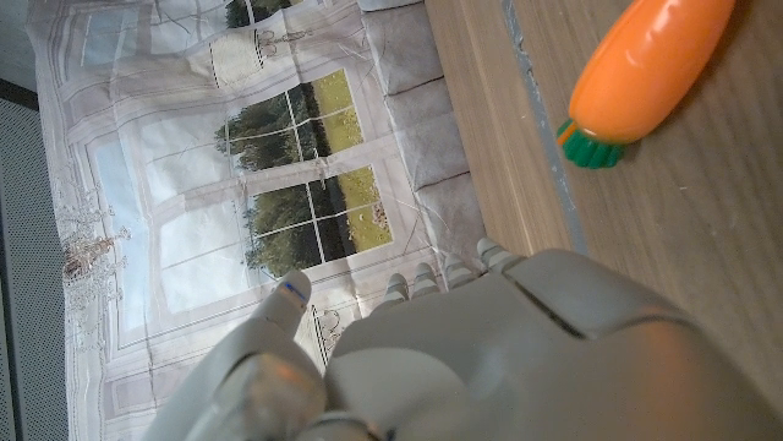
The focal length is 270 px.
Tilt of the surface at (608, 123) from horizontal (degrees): 42
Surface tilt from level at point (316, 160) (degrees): 80
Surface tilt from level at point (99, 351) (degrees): 80
